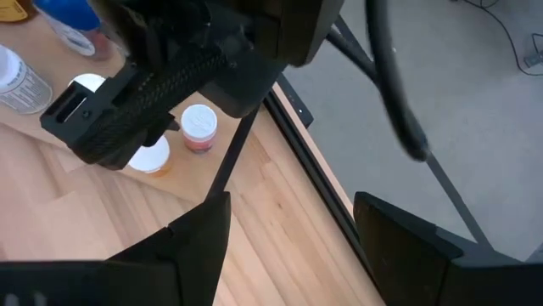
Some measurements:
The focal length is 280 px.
Report the horizontal and vertical correction that brings the gripper in line with the white bottle at pixel (25, 90). Measure in cm. Roughly is fine.
Answer:
left by 27 / up by 2
